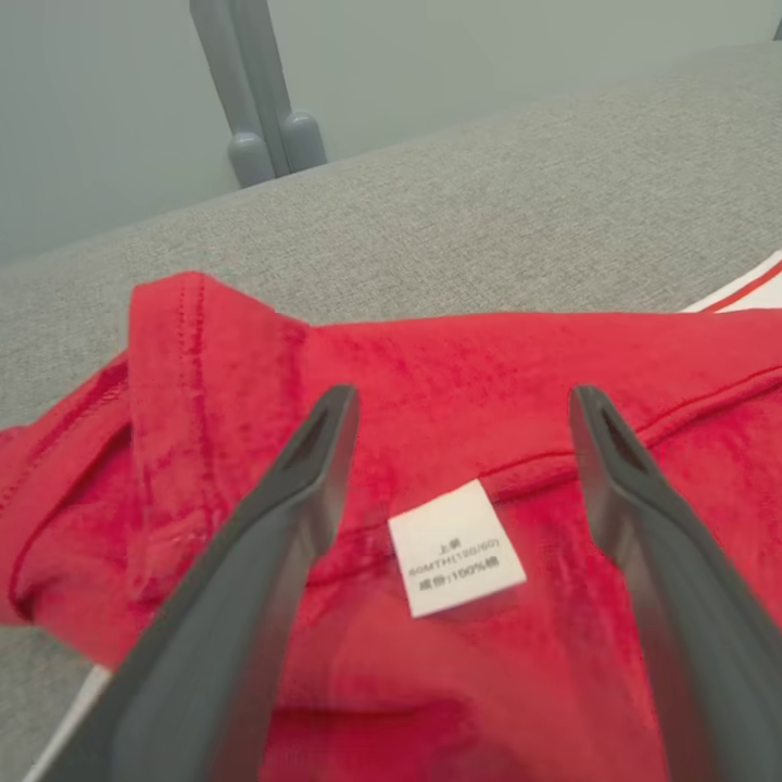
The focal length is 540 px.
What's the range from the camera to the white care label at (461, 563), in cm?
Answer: about 12.1 cm
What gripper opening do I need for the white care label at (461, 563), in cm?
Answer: about 2.5 cm
